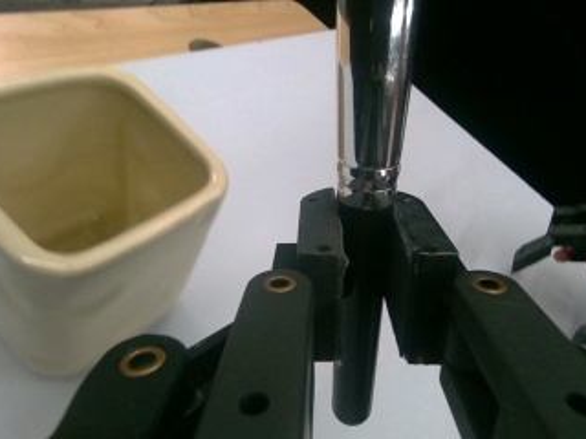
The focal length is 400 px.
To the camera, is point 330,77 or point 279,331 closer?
point 279,331

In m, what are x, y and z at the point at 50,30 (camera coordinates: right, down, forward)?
(-0.215, -0.169, 0.365)

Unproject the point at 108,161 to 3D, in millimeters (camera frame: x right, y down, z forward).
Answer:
(-92, -29, 204)

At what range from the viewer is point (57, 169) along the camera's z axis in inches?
7.49

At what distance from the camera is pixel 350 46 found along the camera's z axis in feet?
0.253

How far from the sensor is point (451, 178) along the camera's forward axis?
0.449 metres

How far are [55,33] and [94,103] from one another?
0.839ft

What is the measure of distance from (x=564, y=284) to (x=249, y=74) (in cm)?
40.9

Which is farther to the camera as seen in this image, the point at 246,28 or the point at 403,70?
the point at 246,28

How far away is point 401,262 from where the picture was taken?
0.084 m

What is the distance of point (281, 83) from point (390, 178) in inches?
14.32

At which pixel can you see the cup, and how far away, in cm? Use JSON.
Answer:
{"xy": [68, 211], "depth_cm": 21.5}

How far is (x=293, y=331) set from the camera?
0.202ft

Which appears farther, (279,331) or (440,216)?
(440,216)

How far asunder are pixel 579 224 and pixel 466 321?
13.34 inches

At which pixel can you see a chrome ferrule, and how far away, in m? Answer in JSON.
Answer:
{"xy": [374, 90], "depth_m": 0.079}

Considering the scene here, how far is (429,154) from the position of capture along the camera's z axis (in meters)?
0.460

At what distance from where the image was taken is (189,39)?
17.50 inches

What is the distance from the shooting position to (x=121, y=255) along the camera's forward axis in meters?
0.127
